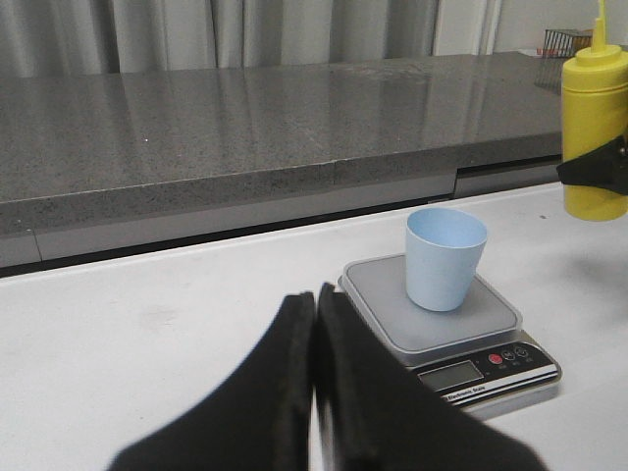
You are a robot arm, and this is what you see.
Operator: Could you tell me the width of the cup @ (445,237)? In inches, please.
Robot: It measures about 2.6 inches.
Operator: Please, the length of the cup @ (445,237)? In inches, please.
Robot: It comes to about 4.0 inches.
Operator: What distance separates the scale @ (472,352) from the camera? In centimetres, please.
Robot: I'd say 44.8 centimetres.
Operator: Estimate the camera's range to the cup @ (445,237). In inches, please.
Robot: It's roughly 19.3 inches from the lens.
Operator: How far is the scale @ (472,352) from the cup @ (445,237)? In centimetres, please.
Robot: Looks like 11.3 centimetres.
